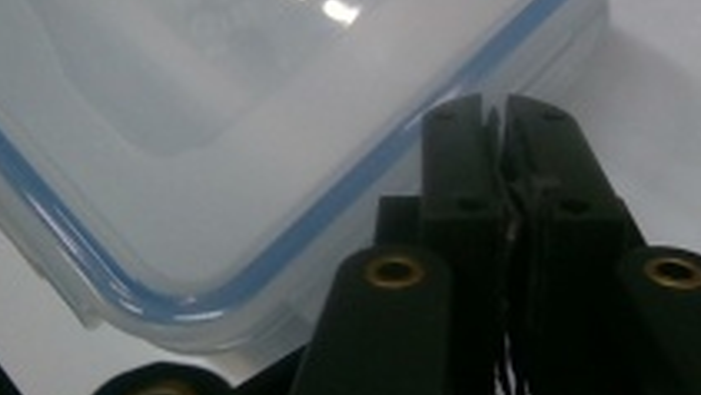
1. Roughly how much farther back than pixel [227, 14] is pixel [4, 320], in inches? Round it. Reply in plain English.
That's about 2 inches.
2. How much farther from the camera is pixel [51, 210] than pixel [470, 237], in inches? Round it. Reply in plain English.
It's 2 inches farther away.
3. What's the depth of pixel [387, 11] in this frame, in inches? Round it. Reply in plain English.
About 6 inches from the camera.
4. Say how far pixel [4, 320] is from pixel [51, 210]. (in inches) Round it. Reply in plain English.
Approximately 3 inches.
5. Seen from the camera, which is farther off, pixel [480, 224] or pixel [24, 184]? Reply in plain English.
Pixel [24, 184] is further.
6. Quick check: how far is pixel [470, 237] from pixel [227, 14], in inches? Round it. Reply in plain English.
About 3 inches apart.
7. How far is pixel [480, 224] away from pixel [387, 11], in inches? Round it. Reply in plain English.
Best guess: 3 inches.
